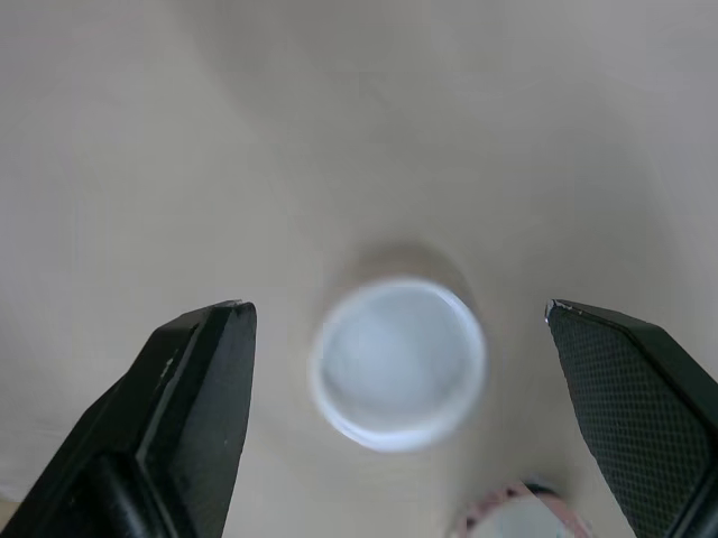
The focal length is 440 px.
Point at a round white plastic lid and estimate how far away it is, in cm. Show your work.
Pixel: (398, 362)
Opposite edges: (353, 440), (444, 288)
Size in pixels = sqrt((444 - 353)^2 + (440 - 288)^2) = 177 px
True size ≈ 6.3 cm
Depth = focal length * true size / size in pixels = 440 * 6.3 / 177 = 15.7 cm
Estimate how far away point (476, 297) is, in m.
0.159
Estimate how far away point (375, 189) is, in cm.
14.6
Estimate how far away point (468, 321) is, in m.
0.159
